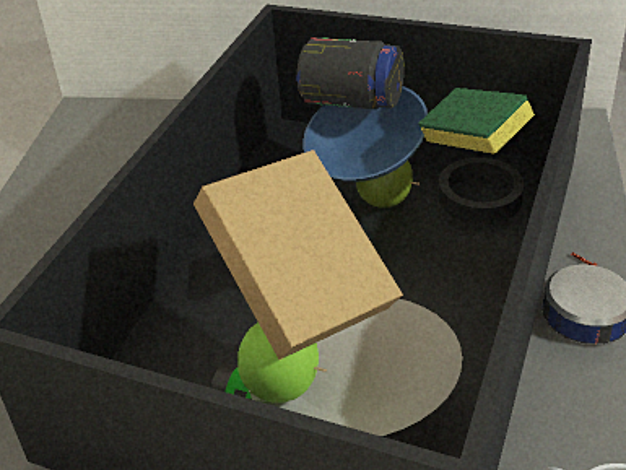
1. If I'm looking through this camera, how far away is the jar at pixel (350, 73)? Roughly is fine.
0.97 meters.
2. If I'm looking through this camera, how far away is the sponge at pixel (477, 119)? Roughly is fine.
0.91 meters.
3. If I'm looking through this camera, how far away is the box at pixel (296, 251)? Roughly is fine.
0.74 meters.
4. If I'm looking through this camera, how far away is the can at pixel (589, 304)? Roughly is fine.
0.88 meters.
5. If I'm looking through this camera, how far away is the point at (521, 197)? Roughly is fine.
1.03 meters.
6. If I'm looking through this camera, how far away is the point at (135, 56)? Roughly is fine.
1.26 meters.
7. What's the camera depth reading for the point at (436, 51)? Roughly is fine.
1.06 meters.
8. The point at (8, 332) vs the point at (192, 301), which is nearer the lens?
The point at (8, 332).
